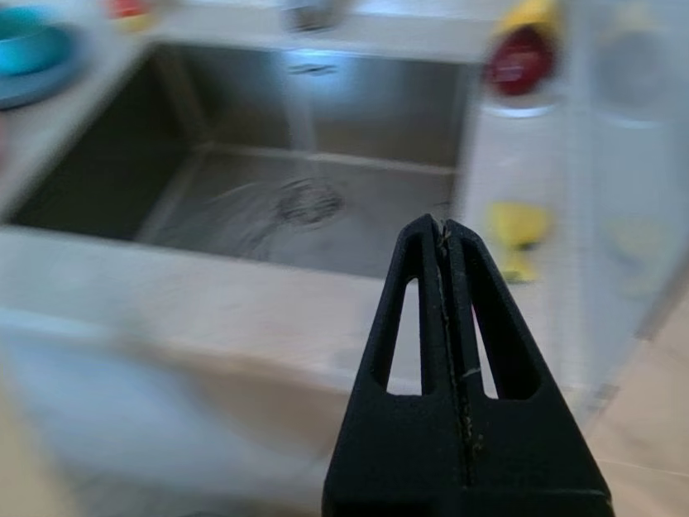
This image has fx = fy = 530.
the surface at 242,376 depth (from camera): 0.48 m
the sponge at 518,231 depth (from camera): 0.53 m
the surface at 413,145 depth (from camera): 0.85 m
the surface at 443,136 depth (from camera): 0.82 m
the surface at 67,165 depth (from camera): 0.73 m
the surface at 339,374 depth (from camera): 0.46 m
